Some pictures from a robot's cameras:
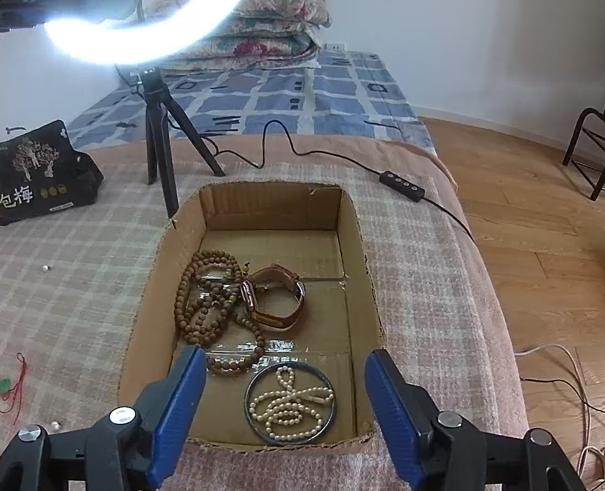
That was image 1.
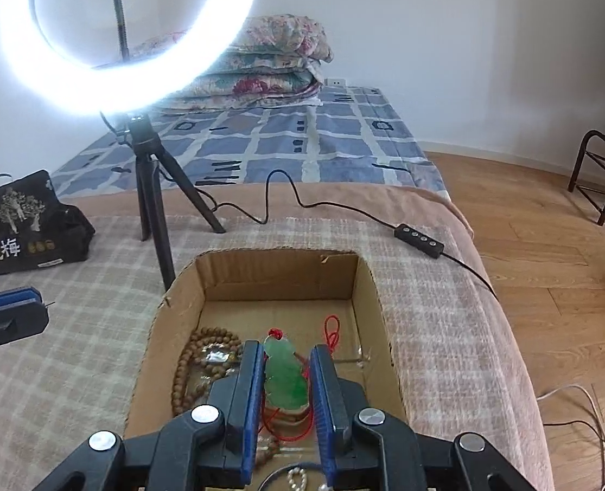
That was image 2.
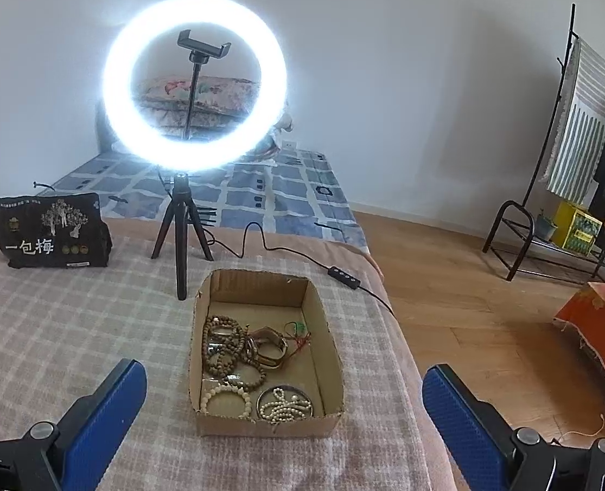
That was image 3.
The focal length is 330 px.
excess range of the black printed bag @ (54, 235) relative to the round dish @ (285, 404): 11.2 cm
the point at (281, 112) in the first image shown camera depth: 71.9 cm
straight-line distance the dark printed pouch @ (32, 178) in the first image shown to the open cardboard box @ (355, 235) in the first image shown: 48.6 cm
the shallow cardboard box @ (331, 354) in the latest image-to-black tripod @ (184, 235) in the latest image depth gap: 11.6 cm
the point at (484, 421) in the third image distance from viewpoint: 6.9 cm
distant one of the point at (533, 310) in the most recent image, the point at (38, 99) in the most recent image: the point at (533, 310) in the most recent image
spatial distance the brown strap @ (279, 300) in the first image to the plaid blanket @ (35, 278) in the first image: 32.1 cm
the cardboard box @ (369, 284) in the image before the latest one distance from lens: 28.2 cm
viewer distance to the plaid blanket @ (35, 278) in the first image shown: 32.7 cm
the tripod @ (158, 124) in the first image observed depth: 35.8 cm
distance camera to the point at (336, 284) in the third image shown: 65.2 cm
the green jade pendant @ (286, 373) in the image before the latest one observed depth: 11.7 cm
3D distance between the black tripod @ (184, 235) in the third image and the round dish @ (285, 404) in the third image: 31.4 cm
